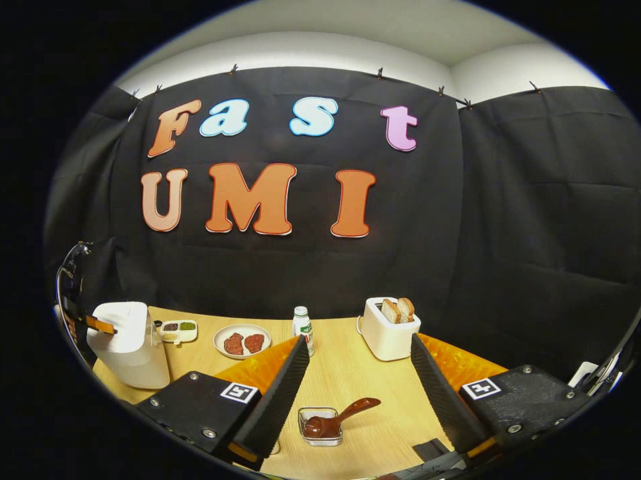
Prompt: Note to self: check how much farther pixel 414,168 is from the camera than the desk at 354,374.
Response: around 35.9 centimeters

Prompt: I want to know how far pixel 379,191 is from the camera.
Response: around 85.4 centimeters

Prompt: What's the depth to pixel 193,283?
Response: around 84.4 centimeters

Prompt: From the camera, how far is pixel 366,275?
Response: around 90.5 centimeters

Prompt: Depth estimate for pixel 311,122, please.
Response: around 78.2 centimeters

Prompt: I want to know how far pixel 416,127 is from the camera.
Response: around 82.6 centimeters

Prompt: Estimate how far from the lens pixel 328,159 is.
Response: around 81.5 centimeters

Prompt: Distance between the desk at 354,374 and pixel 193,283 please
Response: around 78.4 centimeters

